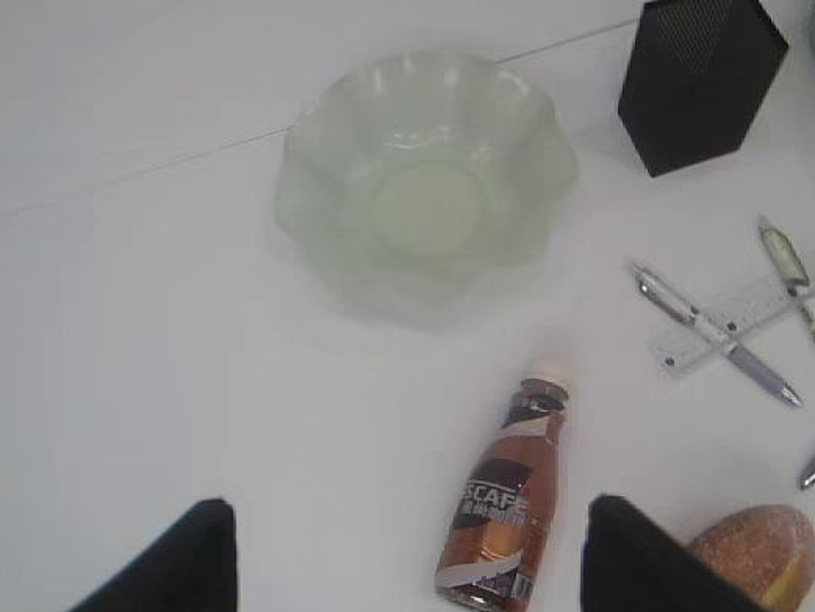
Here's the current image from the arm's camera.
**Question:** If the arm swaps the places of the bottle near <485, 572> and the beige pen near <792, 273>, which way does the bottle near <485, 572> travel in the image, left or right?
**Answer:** right

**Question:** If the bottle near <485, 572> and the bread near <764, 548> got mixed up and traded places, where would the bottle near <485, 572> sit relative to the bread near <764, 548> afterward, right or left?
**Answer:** right

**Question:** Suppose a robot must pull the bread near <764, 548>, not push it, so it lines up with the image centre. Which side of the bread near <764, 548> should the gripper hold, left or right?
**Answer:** left

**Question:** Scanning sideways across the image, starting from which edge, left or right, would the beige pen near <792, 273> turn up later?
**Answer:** left

